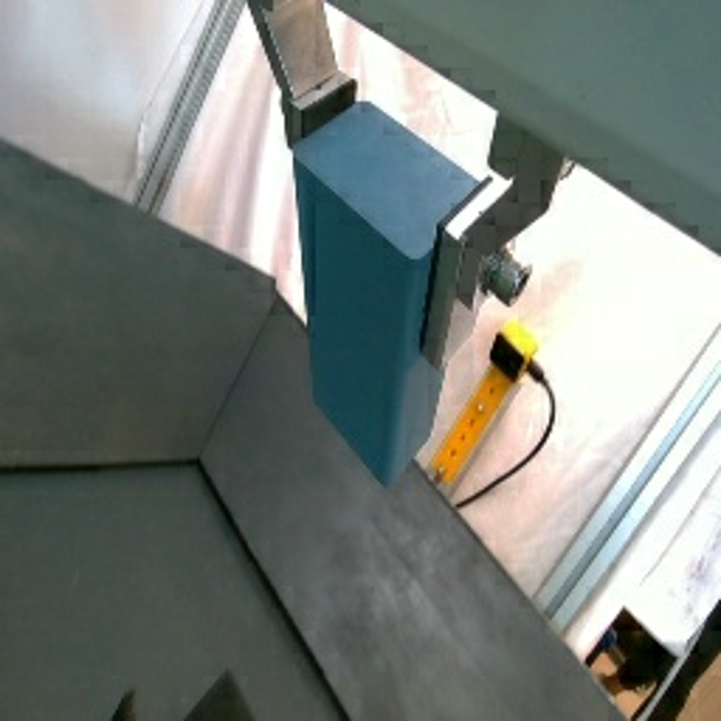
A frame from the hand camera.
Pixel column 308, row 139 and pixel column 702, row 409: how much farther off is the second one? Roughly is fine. Estimated 34 centimetres.
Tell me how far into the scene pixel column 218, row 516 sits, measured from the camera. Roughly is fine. That's 50 centimetres.
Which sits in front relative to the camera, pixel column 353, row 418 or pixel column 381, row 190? Pixel column 381, row 190 is the nearer one.
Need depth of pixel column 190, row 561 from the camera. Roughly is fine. I'd estimate 43 centimetres.
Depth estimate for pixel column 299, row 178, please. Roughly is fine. 13 centimetres or so.
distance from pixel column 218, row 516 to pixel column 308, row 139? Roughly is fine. 43 centimetres
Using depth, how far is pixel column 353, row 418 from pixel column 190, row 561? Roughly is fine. Around 33 centimetres.
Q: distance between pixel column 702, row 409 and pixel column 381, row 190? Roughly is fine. Roughly 51 centimetres in a straight line.
